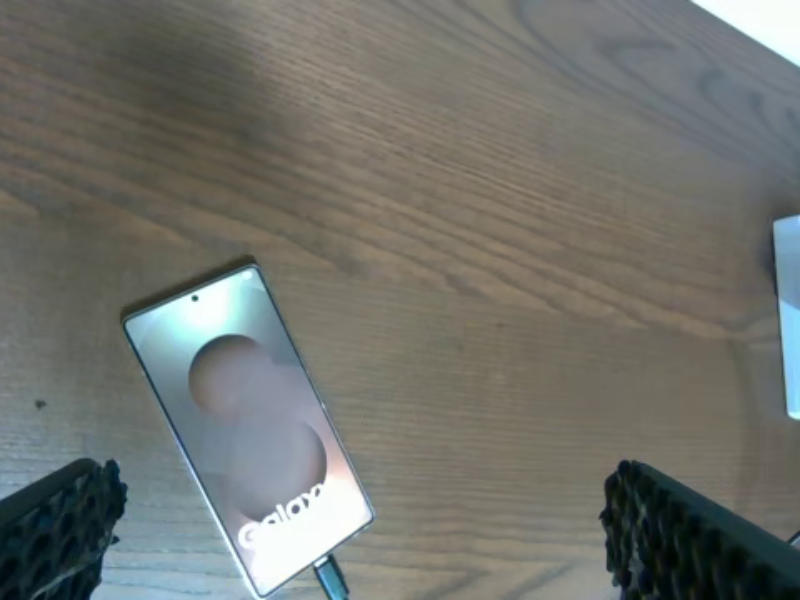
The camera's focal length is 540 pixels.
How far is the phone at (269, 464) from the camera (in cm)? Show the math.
Real size ≈ 16.3 cm
Endpoints: (187, 290), (316, 561)
Size in pixels = √((316 - 187)² + (561 - 290)²) = 300 px
Distance from the camera = focal length × real size / size in pixels = 540 × 16.3 / 300 = 29.3 cm
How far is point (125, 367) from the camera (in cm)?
27.4
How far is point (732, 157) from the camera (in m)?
0.555
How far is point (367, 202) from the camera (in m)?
0.350
